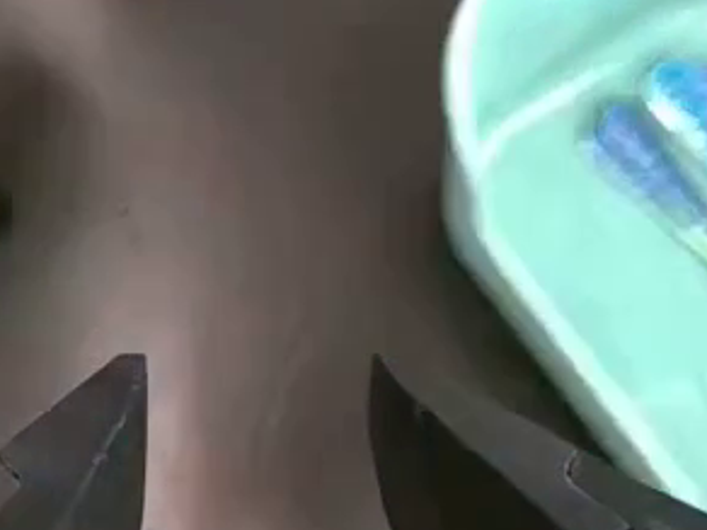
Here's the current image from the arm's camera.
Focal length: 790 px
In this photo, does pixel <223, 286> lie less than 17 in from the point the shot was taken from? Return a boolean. True
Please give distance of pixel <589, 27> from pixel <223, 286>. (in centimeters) 16.4 cm.
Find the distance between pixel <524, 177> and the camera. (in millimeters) 324 mm.
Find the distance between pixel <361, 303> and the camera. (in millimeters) 315 mm.
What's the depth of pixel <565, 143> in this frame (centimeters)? 32.7 cm.
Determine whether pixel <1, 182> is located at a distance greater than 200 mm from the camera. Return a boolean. True
